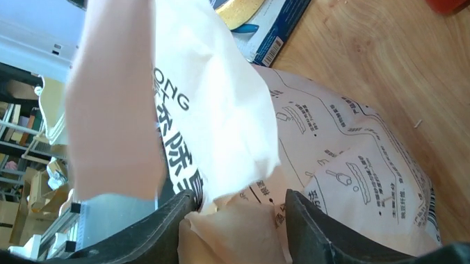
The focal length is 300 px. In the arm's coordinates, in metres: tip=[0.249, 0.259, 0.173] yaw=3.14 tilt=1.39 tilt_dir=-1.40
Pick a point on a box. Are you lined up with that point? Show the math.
Box: at (276, 17)
Where the gripper would land if lowered vertically: (227, 197)
Gap right in the picture ~ -0.045 m (measured parallel to the ground, though from here the point appears right of the landing spot)
Gap up in the picture ~ 0.285 m
Picture right, in the arm's axes = (cos(yaw), sin(yaw)) = (cos(3.14), sin(3.14)) = (-1.000, 0.002)
Picture up, in the arm's axes = (-sin(yaw), cos(yaw)) = (-0.002, -1.000)
Move = gap right * picture right + gap up * picture up = -0.045 * (-1.000, 0.002) + 0.285 * (-0.002, -1.000) = (0.044, -0.285) m
Goal = tip + move = (0.249, 0.259) + (0.044, -0.285) = (0.293, -0.026) m
Length of the move = sqrt(0.044**2 + (-0.285)**2) = 0.288 m
Lined up (within 0.02 m)? 0.288 >= 0.02, so no
